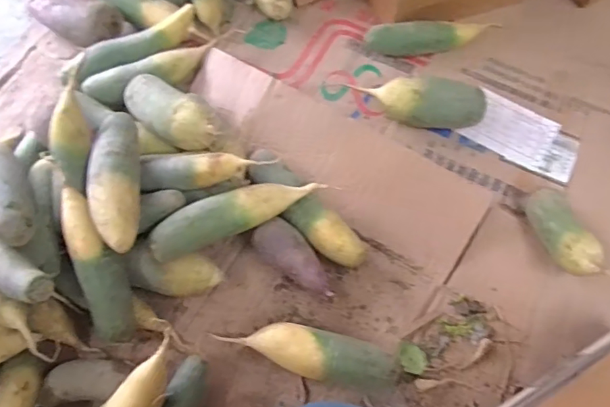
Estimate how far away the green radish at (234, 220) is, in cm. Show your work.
Endpoints: (151, 255), (318, 184)
Actual size ≈ 24.9 cm
Apparent size = √((318 - 151)² + (255 - 184)²) = 181 px
Focal length ≈ 490 px
Distance from the camera = focal length · actual size / apparent size = 490 · 24.9 / 181 = 67.4 cm
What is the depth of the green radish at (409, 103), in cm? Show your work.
Endpoints: (348, 87), (484, 93)
Actual size ≈ 22.0 cm
Apparent size = √((484 - 348)² + (93 - 87)²) = 136 px
Distance from the camera = focal length · actual size / apparent size = 490 · 22.0 / 136 = 79.3 cm
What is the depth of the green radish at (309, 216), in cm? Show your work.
Endpoints: (252, 156), (360, 265)
Actual size ≈ 23.1 cm
Apparent size = √((360 - 252)² + (265 - 156)²) = 153 px
Distance from the camera = focal length · actual size / apparent size = 490 · 23.1 / 153 = 74.0 cm
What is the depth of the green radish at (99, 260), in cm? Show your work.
Endpoints: (66, 184), (120, 343)
Actual size ≈ 22.0 cm
Apparent size = √((120 - 66)² + (343 - 184)²) = 168 px
Distance from the camera = focal length · actual size / apparent size = 490 · 22.0 / 168 = 64.2 cm
